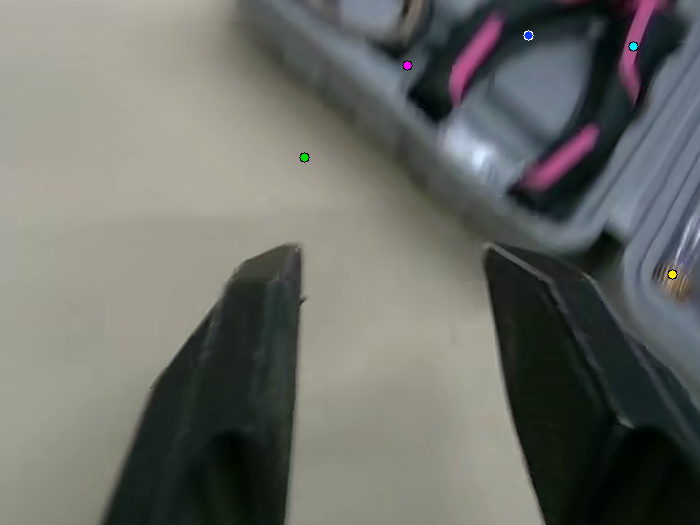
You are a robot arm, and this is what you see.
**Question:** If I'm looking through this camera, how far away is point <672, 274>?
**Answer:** About 141 millimetres.

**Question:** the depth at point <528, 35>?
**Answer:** About 168 millimetres.

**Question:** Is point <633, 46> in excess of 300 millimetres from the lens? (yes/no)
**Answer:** No.

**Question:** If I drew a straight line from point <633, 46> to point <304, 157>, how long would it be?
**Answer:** About 119 millimetres.

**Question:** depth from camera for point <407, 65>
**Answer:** About 150 millimetres.

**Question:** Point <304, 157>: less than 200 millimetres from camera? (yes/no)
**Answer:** Yes.

